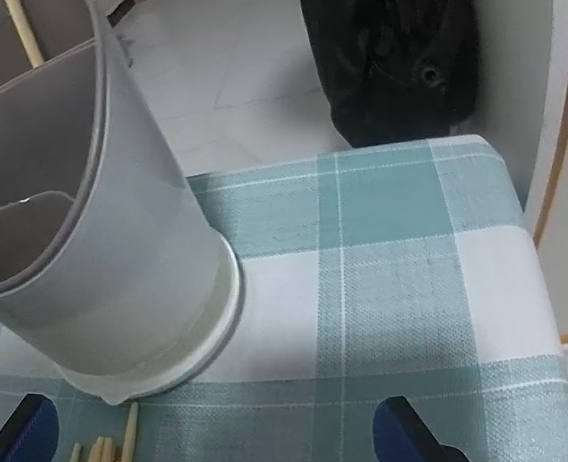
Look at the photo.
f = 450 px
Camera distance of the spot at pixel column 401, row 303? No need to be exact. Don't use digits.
twenty-one centimetres

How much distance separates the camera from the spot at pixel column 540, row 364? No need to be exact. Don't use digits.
seventeen centimetres

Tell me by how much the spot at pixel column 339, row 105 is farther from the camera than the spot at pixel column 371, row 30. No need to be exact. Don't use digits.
nine centimetres

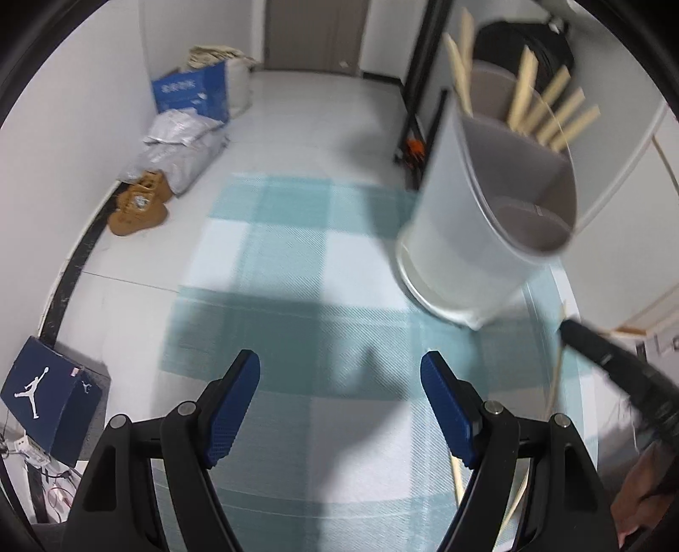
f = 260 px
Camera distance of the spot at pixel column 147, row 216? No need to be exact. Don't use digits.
sixty-seven centimetres

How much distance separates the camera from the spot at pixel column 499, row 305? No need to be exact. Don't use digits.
seventeen centimetres

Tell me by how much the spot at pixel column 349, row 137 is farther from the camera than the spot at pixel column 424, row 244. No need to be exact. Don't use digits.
ninety-three centimetres

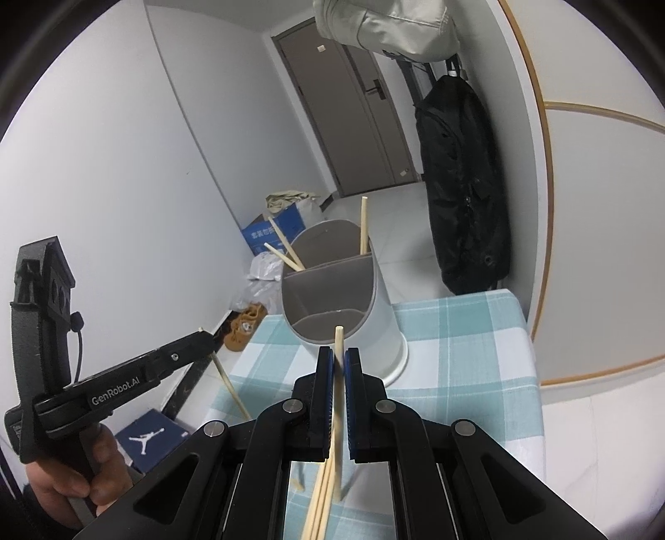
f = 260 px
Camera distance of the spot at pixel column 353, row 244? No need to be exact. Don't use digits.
twenty-seven centimetres

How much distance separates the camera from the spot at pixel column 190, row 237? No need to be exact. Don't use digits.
one hundred twelve centimetres

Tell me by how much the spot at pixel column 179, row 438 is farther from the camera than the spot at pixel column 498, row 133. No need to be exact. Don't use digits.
thirty-two centimetres

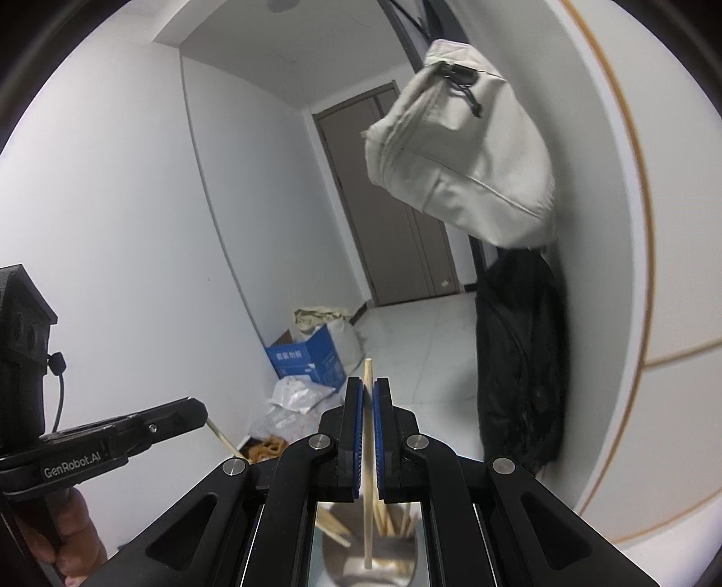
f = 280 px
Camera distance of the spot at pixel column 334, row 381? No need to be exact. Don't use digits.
one hundred fifty-one centimetres

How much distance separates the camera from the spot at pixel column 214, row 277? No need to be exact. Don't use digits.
one hundred twenty centimetres

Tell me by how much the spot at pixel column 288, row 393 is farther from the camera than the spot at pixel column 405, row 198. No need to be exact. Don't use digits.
one hundred two centimetres

